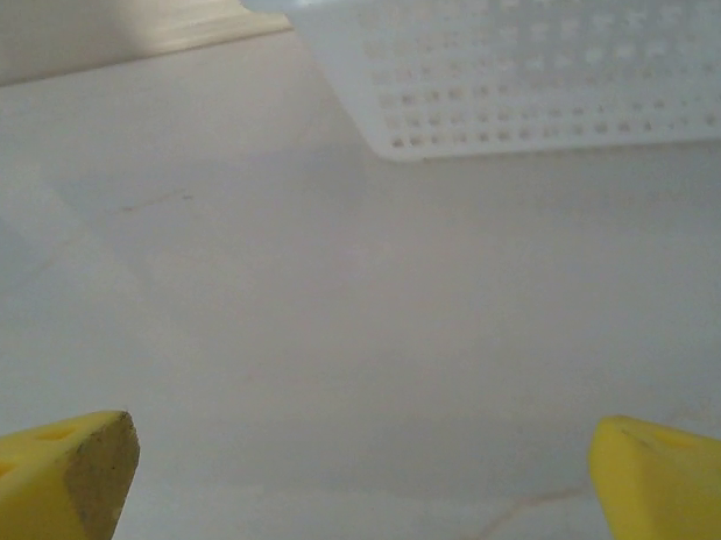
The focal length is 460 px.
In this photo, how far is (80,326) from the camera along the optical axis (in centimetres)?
22.3

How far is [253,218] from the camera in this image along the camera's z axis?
9.84 inches

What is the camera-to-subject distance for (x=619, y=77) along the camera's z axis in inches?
7.00

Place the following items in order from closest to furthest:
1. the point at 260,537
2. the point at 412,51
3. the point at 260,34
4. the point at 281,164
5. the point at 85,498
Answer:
the point at 85,498
the point at 260,537
the point at 412,51
the point at 281,164
the point at 260,34

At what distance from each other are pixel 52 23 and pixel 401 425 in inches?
19.55

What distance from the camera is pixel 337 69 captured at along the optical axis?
191 millimetres

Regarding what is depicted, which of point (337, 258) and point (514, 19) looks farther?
point (337, 258)

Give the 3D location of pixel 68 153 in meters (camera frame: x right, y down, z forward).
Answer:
(-0.225, -0.090, 0.347)

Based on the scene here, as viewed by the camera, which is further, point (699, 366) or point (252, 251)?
point (252, 251)

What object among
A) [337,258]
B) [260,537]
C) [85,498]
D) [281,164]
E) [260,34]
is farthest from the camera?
[260,34]

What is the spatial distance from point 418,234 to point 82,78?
0.41m

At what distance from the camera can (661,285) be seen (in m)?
0.17

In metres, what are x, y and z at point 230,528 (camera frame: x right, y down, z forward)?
(-0.043, 0.086, 0.150)

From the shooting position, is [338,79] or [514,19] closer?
[514,19]

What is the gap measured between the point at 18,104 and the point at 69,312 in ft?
1.05

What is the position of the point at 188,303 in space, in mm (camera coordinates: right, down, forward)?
(-83, 16, 219)

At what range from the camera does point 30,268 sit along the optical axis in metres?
0.26

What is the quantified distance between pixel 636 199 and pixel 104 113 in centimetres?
39.3

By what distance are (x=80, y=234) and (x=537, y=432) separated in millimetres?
270

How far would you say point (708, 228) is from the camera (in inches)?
7.36

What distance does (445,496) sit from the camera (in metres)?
0.14

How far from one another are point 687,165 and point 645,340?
0.330ft

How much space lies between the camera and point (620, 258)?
0.19 meters
